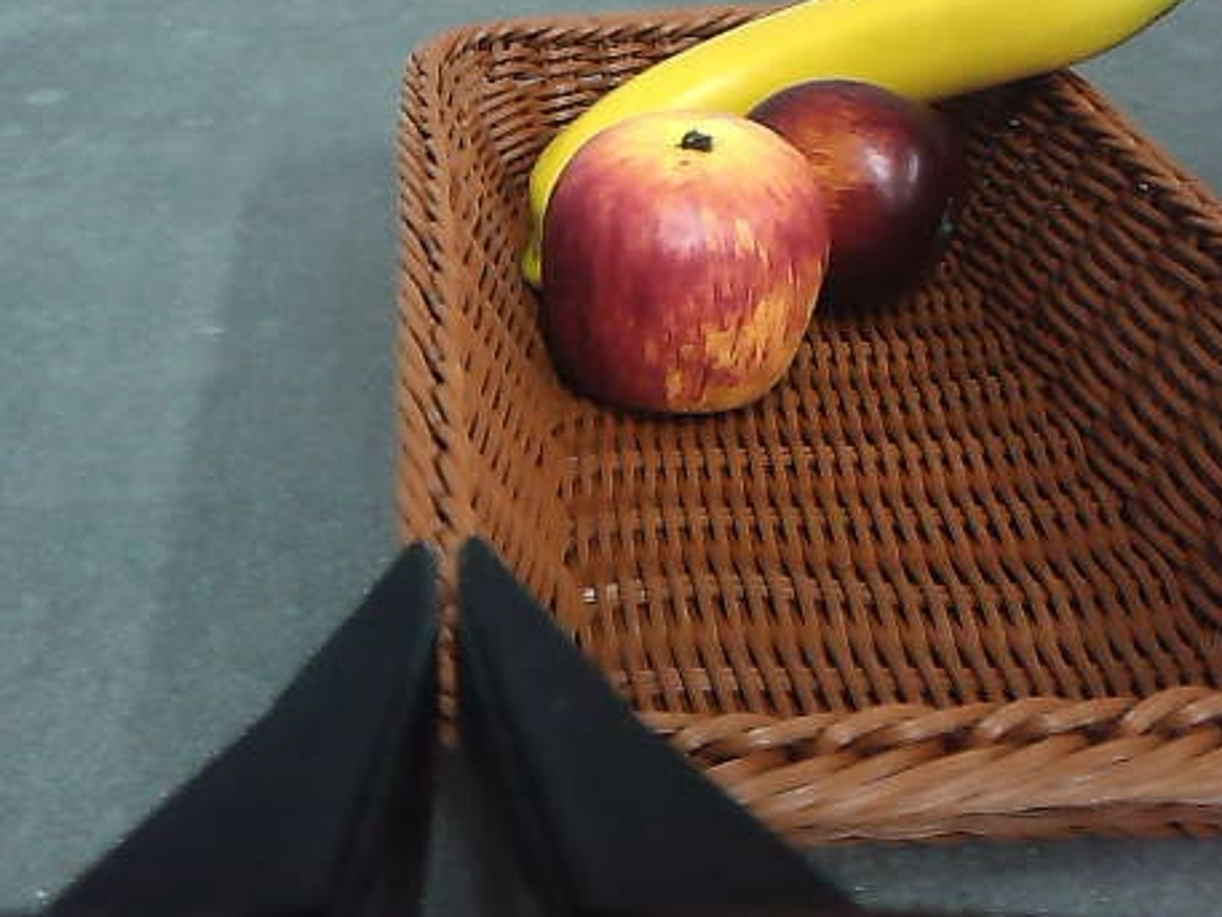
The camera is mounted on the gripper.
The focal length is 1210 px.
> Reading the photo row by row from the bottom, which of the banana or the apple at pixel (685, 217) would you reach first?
the apple
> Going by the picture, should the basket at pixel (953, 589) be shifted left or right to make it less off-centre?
left
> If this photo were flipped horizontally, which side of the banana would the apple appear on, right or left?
right
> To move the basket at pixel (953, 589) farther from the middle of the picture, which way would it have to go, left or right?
right
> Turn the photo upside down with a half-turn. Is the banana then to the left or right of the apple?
left
